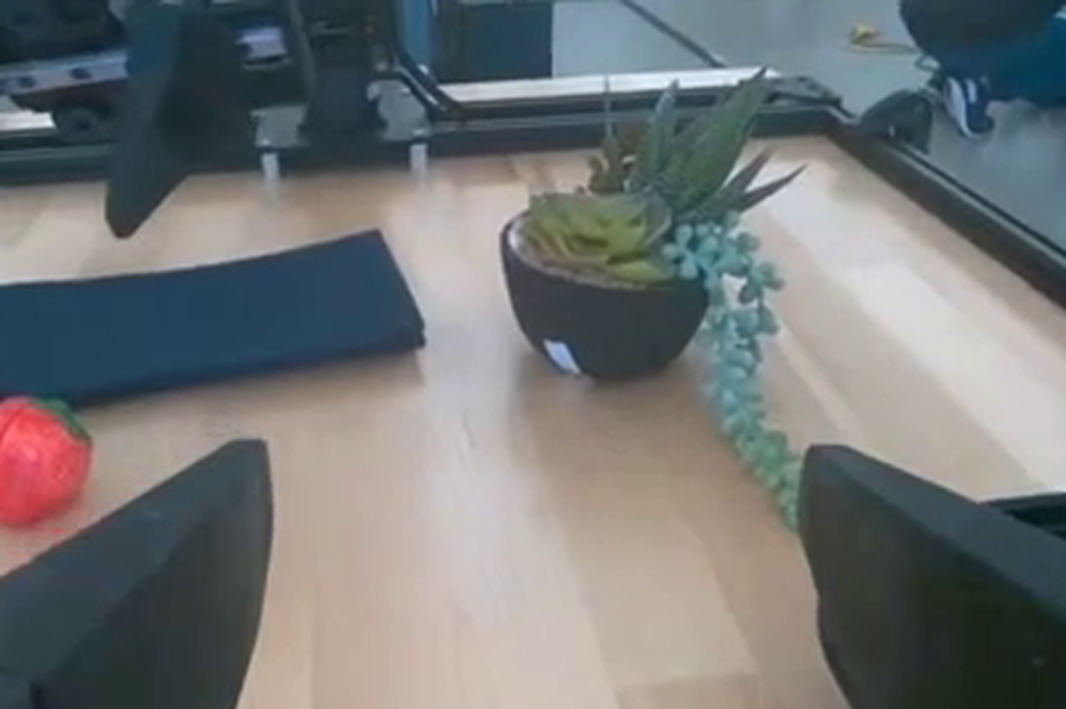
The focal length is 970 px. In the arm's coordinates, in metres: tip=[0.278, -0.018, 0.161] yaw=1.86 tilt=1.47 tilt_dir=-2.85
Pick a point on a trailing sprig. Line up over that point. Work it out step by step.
Trailing sprig: at (746, 396)
Where the gripper would land: below the picture
Error right in the picture ≈ 0.116 m
Error up in the picture ≈ 0.260 m
Picture right, in the arm's axes = (cos(yaw), sin(yaw)) = (cos(1.86), sin(1.86)) = (-0.285, 0.958)
Picture up, in the arm's axes = (-sin(yaw), cos(yaw)) = (-0.958, -0.285)
Move = error right × picture right + error up × picture up = 0.116 × (-0.285, 0.958) + 0.260 × (-0.958, -0.285) = (-0.282, 0.037) m
New position = tip + move = (0.278, -0.018) + (-0.282, 0.037) = (-0.004, 0.019) m
Distance to move = √((-0.282)² + 0.037²) = 0.284 m
Lined up before moving (within 0.02 m)? 0.284 ≥ 0.02, so no
